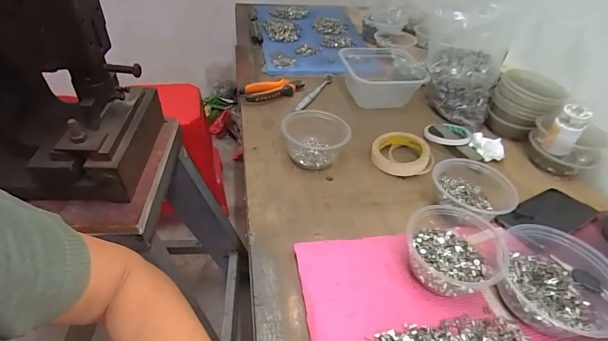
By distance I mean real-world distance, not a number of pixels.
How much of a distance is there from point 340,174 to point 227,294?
0.589 metres

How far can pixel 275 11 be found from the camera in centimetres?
110.8

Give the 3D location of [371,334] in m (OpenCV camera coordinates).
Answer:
(0.073, 0.180, 0.369)

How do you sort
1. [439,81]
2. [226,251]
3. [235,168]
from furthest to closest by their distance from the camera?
[235,168] > [226,251] > [439,81]

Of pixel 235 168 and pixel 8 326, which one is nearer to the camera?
pixel 8 326

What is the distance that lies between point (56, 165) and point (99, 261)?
0.249m

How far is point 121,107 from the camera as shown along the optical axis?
58.3cm

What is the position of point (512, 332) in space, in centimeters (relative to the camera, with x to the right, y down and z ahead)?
(23.6, 18.4, 38.3)

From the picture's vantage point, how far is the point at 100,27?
488 mm

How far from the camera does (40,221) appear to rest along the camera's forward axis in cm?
27.3

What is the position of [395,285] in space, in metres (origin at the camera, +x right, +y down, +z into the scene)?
(0.113, 0.143, 0.419)

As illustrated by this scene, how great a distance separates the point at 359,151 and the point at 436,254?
25.4 centimetres

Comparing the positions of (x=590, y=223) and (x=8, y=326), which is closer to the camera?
(x=8, y=326)

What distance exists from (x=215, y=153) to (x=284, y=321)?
113.6cm

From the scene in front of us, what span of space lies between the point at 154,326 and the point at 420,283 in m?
0.303

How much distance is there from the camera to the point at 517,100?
0.645m

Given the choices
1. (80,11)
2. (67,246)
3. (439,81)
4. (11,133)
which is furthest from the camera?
(439,81)

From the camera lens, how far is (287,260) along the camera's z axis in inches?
17.60

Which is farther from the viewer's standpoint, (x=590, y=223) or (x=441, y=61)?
(x=441, y=61)

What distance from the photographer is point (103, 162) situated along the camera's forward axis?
1.623ft

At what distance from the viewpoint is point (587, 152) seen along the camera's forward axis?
1.936ft

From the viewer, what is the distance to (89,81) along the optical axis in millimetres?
500

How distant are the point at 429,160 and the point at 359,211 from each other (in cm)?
18.4
